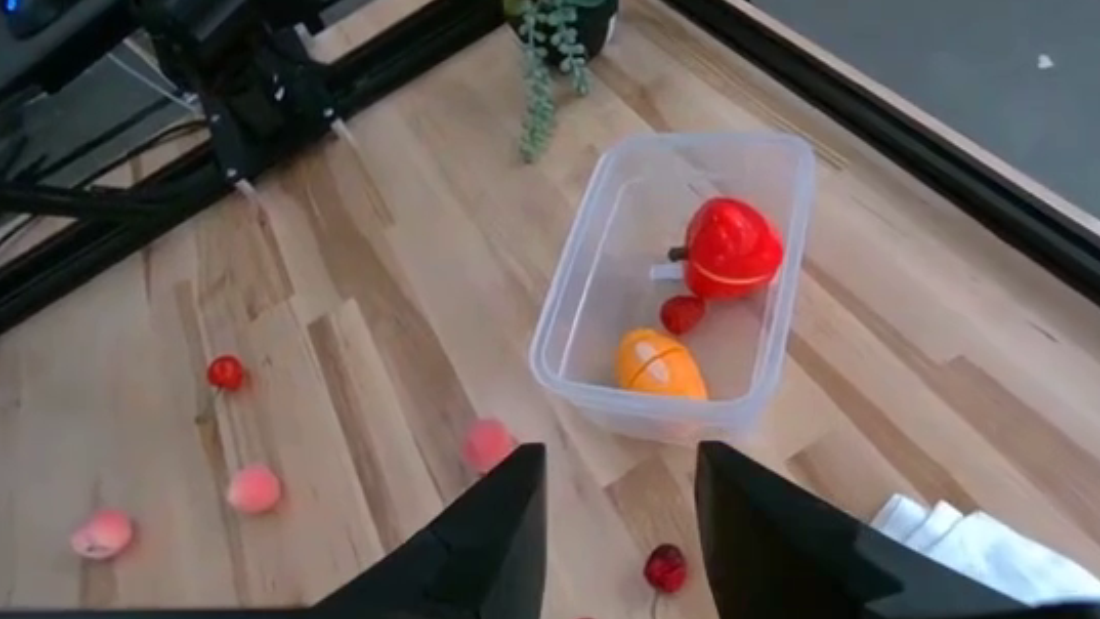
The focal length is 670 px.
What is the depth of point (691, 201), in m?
0.43
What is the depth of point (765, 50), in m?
0.52
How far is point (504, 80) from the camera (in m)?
0.60
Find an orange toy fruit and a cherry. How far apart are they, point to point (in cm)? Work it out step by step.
Orange toy fruit: at (656, 361), depth ~ 36.7 cm
Cherry: at (664, 566), depth ~ 33.6 cm
Offset across the image ~ 10.3 cm
Depth offset = 36.7 - 33.6 = 3.1 cm
Distance = sqrt(offset across the image**2 + depth offset**2) = sqrt(10.3**2 + 3.1**2) = 10.8 cm
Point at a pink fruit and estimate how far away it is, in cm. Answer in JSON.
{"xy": [99, 540], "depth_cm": 43.9}
